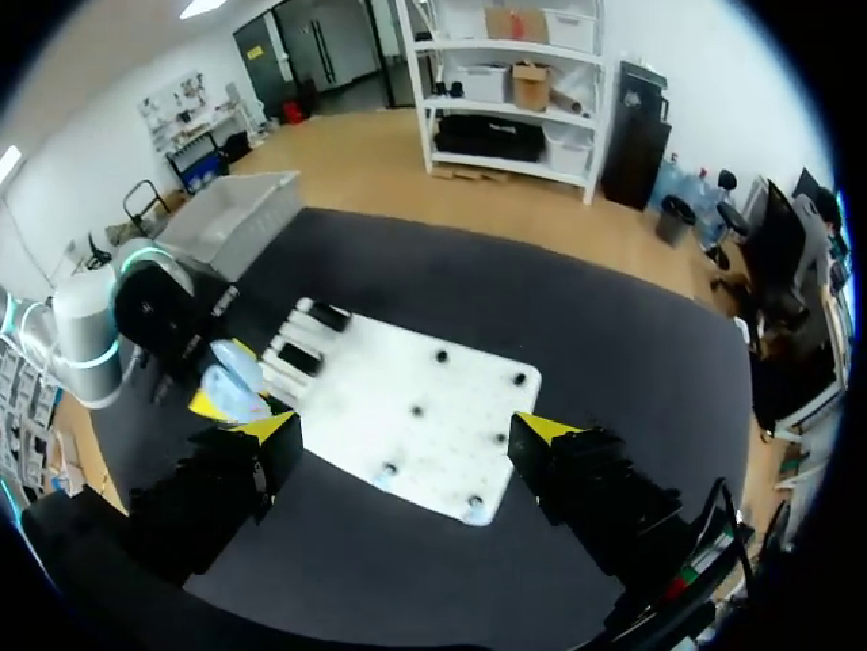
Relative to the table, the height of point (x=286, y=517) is 0.0 centimeters.
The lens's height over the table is 26.7 centimeters.
